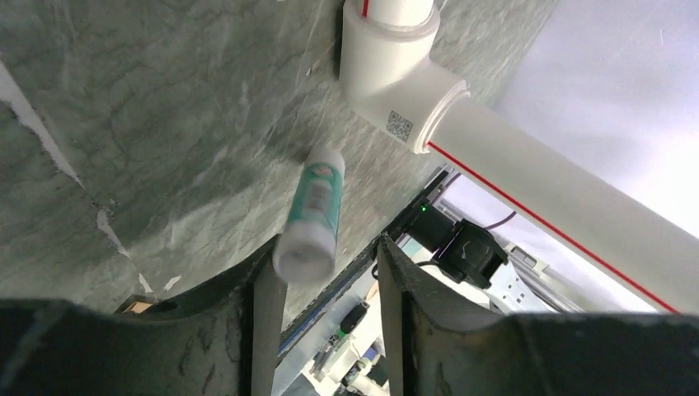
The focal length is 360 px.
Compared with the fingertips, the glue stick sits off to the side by 0.8 centimeters left.
